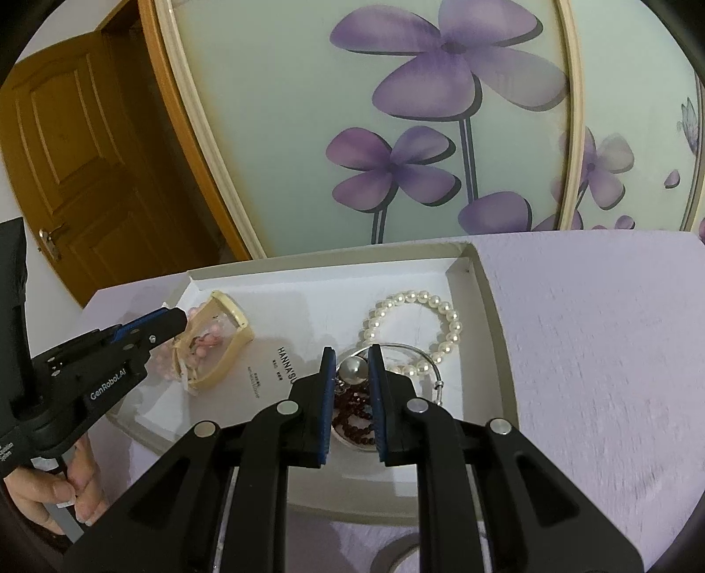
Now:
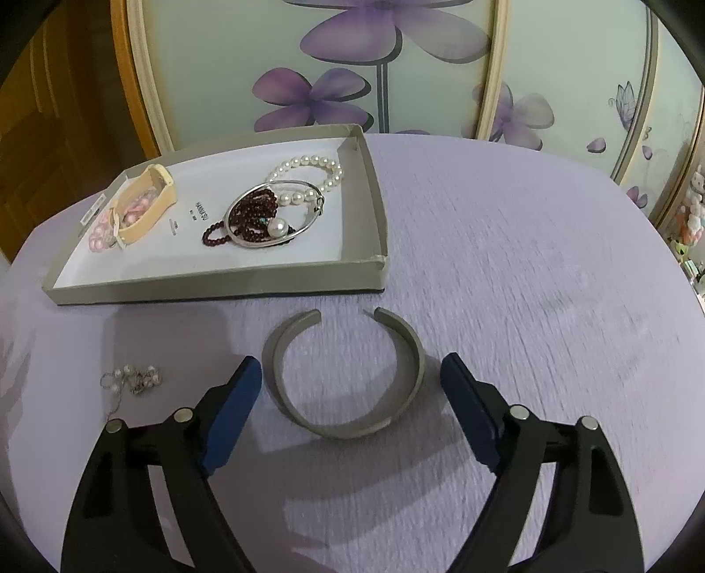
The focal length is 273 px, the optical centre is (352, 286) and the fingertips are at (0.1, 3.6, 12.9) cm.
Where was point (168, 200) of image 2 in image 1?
[244, 340]
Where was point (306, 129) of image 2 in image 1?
[407, 246]
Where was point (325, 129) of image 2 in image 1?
[431, 248]
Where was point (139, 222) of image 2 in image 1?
[212, 372]
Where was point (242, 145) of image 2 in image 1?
[327, 262]
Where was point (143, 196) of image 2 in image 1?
[213, 322]
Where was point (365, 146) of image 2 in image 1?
[481, 273]
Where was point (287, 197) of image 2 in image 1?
[396, 371]
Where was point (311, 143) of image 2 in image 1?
[414, 264]
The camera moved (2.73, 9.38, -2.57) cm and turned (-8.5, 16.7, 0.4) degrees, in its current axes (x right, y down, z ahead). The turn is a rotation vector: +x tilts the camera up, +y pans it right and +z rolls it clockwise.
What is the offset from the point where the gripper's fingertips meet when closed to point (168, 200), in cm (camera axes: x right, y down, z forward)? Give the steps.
In image 1: (244, 340)
Lens distortion: too large to triangulate
Depth by eye ~ 19.6 cm
Right of the camera ~ -16.6 cm
Down from the camera ~ -7.8 cm
From the fingertips = (right, down, depth) - fingertips = (-16.6, -7.8, 19.6) - (0.1, 3.6, 12.9) = (-16.7, -11.4, 6.7) cm
Between the fingers? no
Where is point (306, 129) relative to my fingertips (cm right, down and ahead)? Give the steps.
In image 1: (407, 246)
Lens distortion: too large to triangulate
Depth by eye ~ 23.8 cm
Right of the camera ~ -4.6 cm
Down from the camera ~ -15.7 cm
From the fingertips = (right, down, depth) - fingertips = (-4.6, -15.7, 23.8) - (0.1, 3.6, 12.9) = (-4.7, -19.3, 10.9) cm
Between the fingers? no
